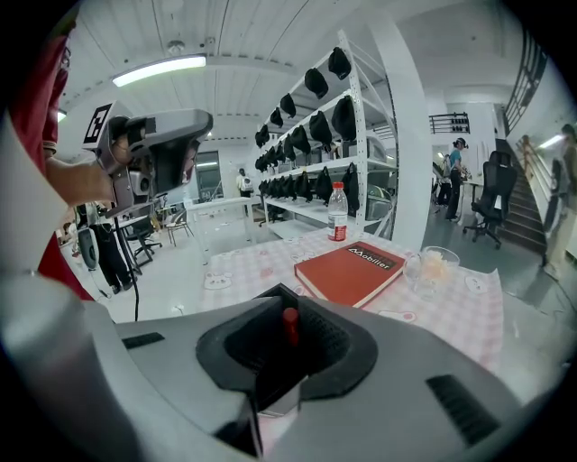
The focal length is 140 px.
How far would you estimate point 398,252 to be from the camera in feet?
1.292

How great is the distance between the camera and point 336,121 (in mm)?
639

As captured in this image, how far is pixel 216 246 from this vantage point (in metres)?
2.299

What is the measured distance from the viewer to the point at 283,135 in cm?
132.6

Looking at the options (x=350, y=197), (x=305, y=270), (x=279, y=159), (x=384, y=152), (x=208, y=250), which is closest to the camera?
(x=305, y=270)

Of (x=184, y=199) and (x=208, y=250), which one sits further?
(x=184, y=199)

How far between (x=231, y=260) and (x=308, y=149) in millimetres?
1071

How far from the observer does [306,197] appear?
3.836 ft

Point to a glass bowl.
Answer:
[432,267]

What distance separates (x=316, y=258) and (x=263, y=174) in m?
2.285

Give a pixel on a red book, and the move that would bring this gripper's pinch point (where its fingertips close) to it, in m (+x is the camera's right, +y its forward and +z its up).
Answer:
(350, 272), offset (0.144, 0.184, -0.043)

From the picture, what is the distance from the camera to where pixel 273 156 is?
158.8 centimetres

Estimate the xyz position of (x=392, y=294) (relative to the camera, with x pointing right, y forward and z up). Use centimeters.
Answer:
(21.9, 23.6, -13.9)

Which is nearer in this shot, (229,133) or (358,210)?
(358,210)

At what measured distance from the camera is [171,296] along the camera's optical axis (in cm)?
120.7

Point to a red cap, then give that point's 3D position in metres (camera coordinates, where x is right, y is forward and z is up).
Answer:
(290, 325), at (0.000, 0.093, -0.074)

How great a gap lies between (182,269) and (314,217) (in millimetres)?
2071

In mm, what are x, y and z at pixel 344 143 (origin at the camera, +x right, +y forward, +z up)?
(429, 934, 683)

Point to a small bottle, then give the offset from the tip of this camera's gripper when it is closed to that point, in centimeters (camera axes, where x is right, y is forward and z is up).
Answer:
[337, 212], offset (15.7, 31.5, 10.9)

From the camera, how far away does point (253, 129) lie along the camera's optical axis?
12.299 ft

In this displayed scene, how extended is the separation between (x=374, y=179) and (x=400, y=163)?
607 millimetres
